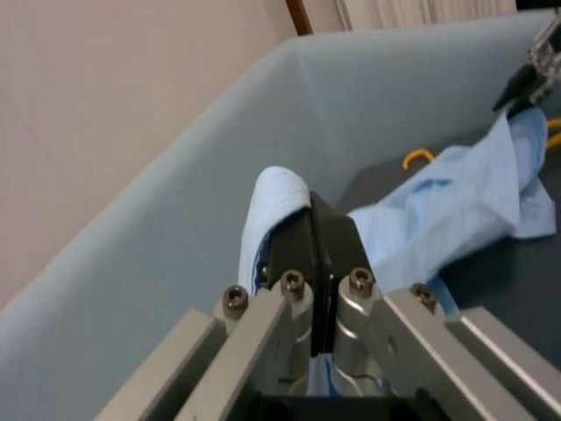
If you measured straight from the point at [283, 258] to the point at [69, 36] with a ruler, what would you get? Give it in inches.
Answer:
23.2
What's the camera depth reading for the point at [80, 324]? Give it in inches.
Answer:
16.5
Please tell me the depth of the point at [283, 258] as seen from the camera. Give it in inches.
Answer:
4.5
checking depth order, the point at [138, 305] or the point at [215, 241] nearer the camera?
Answer:
point at [138, 305]
What is the distance between the camera and the point at [117, 181]? Give it in inches.
Answer:
21.6
How far from the camera would you say the point at [78, 56] is? Give it in inches.
Answer:
19.9
Can you tell how far the point at [69, 36] is from the camera? Give it in inches.
Answer:
19.6
